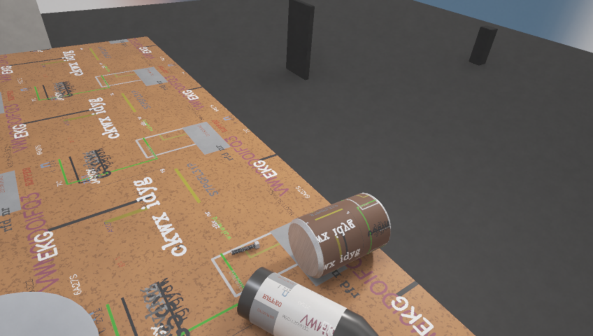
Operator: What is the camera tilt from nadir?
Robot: 54 deg
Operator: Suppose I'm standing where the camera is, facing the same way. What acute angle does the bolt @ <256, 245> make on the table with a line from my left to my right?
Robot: 26 deg
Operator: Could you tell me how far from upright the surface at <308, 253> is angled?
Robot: 0 deg
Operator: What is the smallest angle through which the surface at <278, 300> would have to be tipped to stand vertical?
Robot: 67 deg
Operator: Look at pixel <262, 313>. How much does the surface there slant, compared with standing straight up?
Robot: 29 deg
